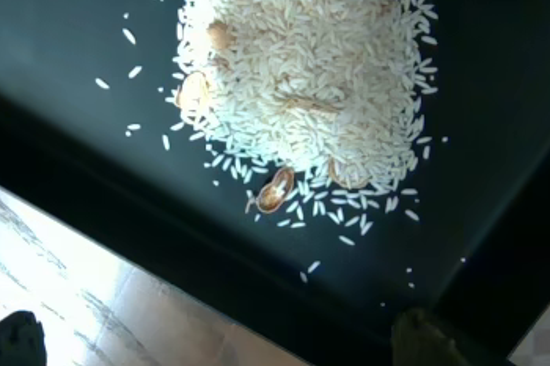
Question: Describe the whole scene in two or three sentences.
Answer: A pile of white rice sits in a black tray, with loose grains scattered around its edges. A few tan and brown pieces that look like peanut shells are mixed into the pile, and one reddish-brown piece lies at its lower edge. A shiny, light-coloured surface with grey streaks shows beyond the tray at the lower left, and dark gripper tips appear at the bottom of the view.

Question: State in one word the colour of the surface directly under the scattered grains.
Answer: Black

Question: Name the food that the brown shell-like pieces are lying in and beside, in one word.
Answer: Rice

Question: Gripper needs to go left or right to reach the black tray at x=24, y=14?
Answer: left

